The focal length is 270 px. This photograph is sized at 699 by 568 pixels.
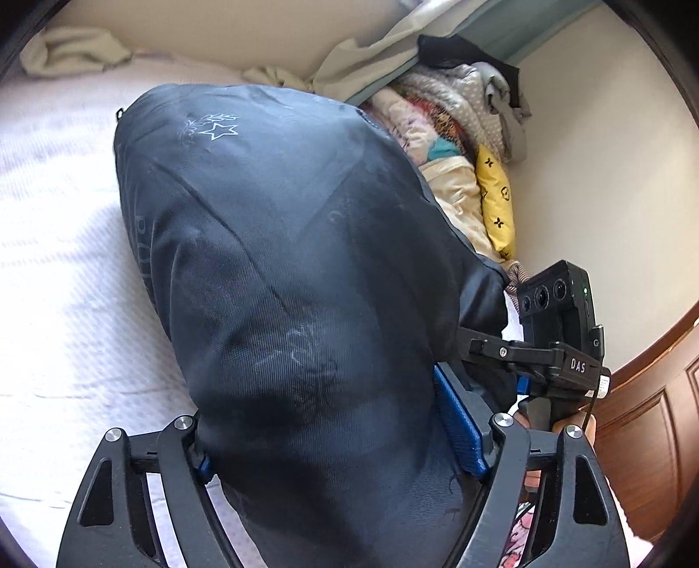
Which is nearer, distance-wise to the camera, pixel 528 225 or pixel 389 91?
pixel 389 91

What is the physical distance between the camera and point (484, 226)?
2.289ft

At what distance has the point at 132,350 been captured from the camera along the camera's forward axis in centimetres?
15.5

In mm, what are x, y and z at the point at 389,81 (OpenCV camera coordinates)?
(144, -647, 611)

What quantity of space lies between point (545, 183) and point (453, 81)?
0.560 meters

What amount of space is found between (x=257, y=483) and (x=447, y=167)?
0.756 metres

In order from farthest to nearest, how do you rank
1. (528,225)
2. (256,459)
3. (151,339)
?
1. (528,225)
2. (151,339)
3. (256,459)

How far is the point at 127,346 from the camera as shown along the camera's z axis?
0.153 metres

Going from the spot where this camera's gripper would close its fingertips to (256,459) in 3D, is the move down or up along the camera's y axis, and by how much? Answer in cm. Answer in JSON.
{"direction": "down", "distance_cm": 1.9}

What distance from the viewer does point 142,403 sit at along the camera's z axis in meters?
0.142

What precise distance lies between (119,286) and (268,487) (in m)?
0.197

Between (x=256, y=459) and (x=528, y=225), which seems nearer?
(x=256, y=459)

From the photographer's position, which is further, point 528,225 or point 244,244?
point 528,225

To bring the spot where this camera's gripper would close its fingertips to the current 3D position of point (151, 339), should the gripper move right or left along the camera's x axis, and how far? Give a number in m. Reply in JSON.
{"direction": "left", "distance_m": 0.146}

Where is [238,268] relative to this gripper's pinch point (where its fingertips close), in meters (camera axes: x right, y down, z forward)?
(-0.034, -0.044, -0.045)

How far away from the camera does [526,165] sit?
81.0 centimetres

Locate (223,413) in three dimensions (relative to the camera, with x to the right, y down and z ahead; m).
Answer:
(-0.039, 0.039, 0.078)

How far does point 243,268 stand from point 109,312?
0.537ft

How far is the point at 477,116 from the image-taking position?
59.9 centimetres

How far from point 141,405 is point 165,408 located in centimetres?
1.9

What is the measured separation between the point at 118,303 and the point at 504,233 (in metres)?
0.840

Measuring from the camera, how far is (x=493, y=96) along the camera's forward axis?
0.518 m

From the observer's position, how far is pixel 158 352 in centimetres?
16.9

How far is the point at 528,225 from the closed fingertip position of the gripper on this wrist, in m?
1.079

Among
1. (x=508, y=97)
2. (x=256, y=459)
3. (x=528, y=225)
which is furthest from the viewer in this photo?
(x=528, y=225)

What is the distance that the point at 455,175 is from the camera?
2.098 ft

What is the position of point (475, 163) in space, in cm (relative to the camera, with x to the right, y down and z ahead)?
(41.5, -41.6, 69.1)
